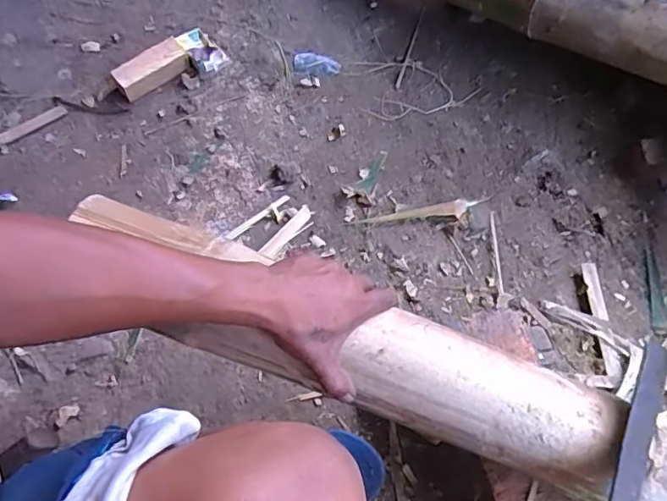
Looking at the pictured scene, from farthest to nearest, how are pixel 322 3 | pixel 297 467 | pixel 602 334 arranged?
pixel 322 3 > pixel 602 334 > pixel 297 467

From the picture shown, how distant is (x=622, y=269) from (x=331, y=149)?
19.54 inches

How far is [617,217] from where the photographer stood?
33.12 inches

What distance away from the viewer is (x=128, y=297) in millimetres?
339

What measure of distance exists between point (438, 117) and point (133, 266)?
727mm

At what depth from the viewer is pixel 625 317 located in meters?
0.745

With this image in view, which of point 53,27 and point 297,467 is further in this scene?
point 53,27

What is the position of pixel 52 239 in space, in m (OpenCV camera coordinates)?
(-0.163, -0.006, 0.305)

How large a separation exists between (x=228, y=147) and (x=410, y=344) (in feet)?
1.783

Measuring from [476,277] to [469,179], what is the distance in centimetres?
18.4

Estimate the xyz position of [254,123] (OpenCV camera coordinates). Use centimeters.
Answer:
(-13.8, -22.0, 91.6)

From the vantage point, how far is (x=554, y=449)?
46.8cm

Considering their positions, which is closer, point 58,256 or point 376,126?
point 58,256

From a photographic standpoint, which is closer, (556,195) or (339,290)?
(339,290)

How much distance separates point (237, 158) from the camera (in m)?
0.877

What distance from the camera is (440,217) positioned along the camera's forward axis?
32.76 inches

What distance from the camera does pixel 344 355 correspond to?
0.468 metres

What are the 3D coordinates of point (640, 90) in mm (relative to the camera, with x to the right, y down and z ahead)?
(543, -282, 930)

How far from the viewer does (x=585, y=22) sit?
2.764 ft

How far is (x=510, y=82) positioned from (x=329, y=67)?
0.341 metres

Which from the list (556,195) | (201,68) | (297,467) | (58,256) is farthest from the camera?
(201,68)

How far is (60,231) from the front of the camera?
0.312m

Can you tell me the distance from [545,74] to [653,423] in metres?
0.708
